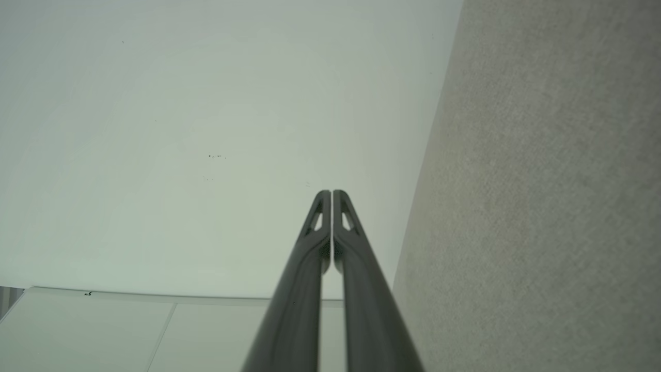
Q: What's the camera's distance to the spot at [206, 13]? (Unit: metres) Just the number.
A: 0.498
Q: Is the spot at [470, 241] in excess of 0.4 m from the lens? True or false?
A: false
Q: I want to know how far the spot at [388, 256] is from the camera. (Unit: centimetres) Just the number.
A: 90.2
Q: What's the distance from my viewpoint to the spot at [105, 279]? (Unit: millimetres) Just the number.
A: 1039
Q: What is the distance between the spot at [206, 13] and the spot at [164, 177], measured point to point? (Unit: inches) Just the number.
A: 18.8
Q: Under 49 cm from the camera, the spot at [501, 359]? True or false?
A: true
